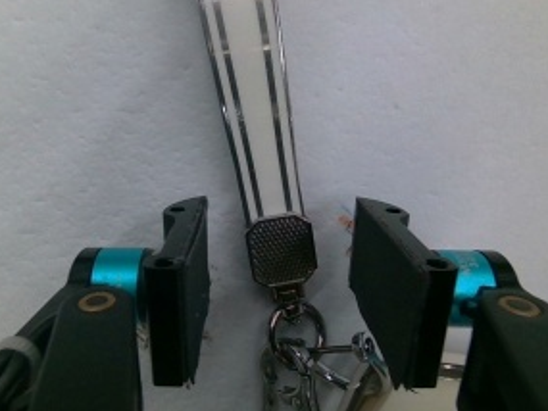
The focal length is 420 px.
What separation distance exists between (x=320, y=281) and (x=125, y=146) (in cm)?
6.3

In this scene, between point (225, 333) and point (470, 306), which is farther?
point (225, 333)

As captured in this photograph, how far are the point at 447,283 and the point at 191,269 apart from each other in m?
0.042

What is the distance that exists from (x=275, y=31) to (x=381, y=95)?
33 millimetres

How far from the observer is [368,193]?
0.114m

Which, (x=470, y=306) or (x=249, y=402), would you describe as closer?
(x=470, y=306)

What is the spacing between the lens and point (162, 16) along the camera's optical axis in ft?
0.347

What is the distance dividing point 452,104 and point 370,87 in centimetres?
2.3

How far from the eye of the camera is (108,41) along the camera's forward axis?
105mm

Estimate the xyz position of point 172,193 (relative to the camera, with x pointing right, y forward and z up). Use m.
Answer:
(-0.027, 0.109, 0.003)

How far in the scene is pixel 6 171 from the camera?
104 millimetres

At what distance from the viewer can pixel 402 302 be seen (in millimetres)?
75

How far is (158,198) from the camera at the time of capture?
109mm

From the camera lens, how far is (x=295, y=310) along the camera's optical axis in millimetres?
111

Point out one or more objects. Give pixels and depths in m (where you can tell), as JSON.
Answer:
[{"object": "metal clasp", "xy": [279, 250], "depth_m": 0.103}, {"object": "clear strap", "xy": [256, 96]}]

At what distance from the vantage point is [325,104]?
0.365ft

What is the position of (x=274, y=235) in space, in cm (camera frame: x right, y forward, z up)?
(0.0, 10.2, -0.7)
